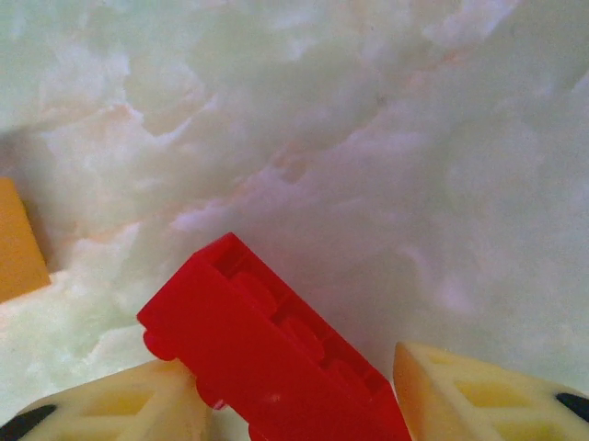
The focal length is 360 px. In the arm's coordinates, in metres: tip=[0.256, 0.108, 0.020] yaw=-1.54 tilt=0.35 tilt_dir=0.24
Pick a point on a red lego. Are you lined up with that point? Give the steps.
Red lego: pixel (262, 356)
Spot straight below the gripper: (303, 361)
Error right in the image ≈ -0.006 m
Error up in the image ≈ 0.011 m
Image right, in the arm's axes = (cos(yaw), sin(yaw)) = (cos(-1.54), sin(-1.54)) = (0.031, -1.000)
Image up, in the arm's axes = (-sin(yaw), cos(yaw)) = (1.000, 0.031)
Move = error right × image right + error up × image up = -0.006 × (0.031, -1.000) + 0.011 × (1.000, 0.031) = (0.011, 0.006) m
Goal = tip + move = (0.256, 0.108) + (0.011, 0.006) = (0.267, 0.114) m
Length of the move = √(0.011² + 0.006²) = 0.013 m
Lined up (within 0.02 m)? 0.013 < 0.02, so yes
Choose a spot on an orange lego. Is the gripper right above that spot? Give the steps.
Orange lego: pixel (23, 270)
Spot straight below the gripper: (303, 361)
Error right in the image ≈ -0.072 m
Error up in the image ≈ 0.025 m
Image right, in the arm's axes = (cos(yaw), sin(yaw)) = (cos(-1.54), sin(-1.54)) = (0.031, -1.000)
Image up, in the arm's axes = (-sin(yaw), cos(yaw)) = (1.000, 0.031)
Move = error right × image right + error up × image up = -0.072 × (0.031, -1.000) + 0.025 × (1.000, 0.031) = (0.023, 0.073) m
Goal = tip + move = (0.256, 0.108) + (0.023, 0.073) = (0.279, 0.181) m
Length of the move = √(0.023² + 0.073²) = 0.077 m
Lined up (within 0.02 m)? 0.077 ≥ 0.02, so no
